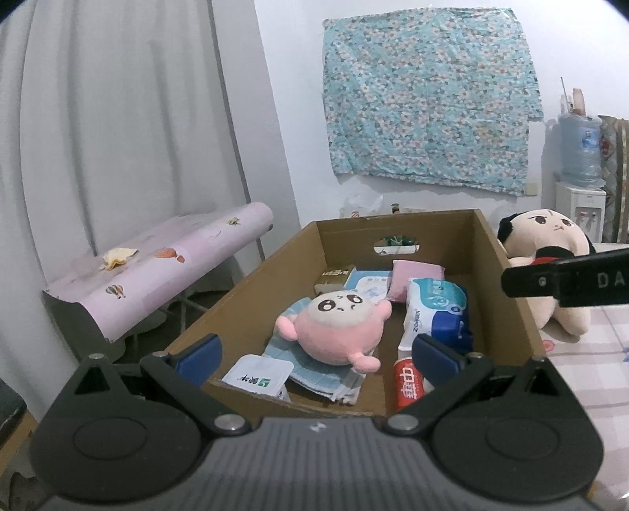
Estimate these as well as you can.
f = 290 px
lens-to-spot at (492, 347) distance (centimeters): 24.1
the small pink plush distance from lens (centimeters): 28.2
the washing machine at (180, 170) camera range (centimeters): Not found.
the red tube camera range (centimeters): 24.4
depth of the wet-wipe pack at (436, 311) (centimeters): 28.8
